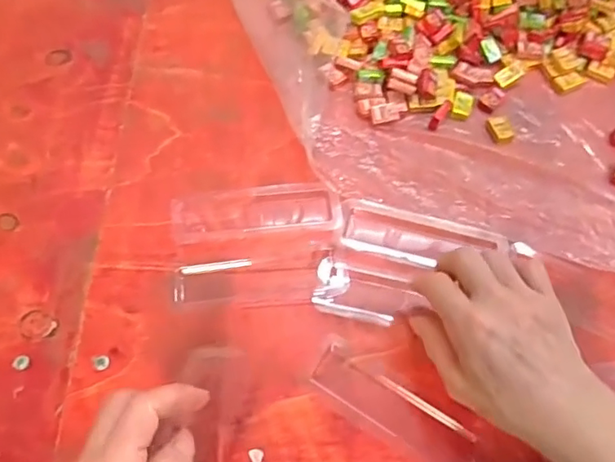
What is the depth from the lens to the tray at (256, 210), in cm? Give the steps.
Opposite edges: (171, 221), (338, 204)
True size parallel to the image plane ~ 13.9 cm
Size in pixels = sqrt((338 - 171)**2 + (221 - 204)**2) = 168 px
Focal length ~ 540 px
Distance from the camera = focal length * true size / size in pixels = 540 * 13.9 / 168 = 44.7 cm
